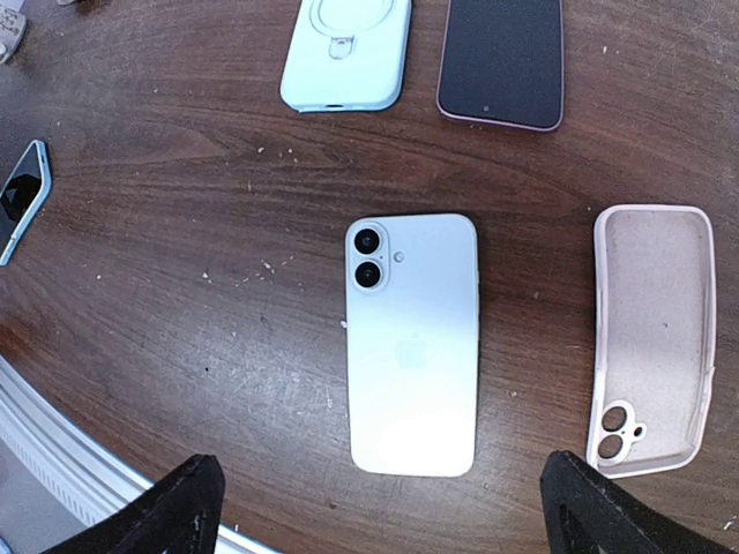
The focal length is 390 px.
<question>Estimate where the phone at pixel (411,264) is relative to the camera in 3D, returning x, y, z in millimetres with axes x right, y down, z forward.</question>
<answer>(19, -5, 206)</answer>
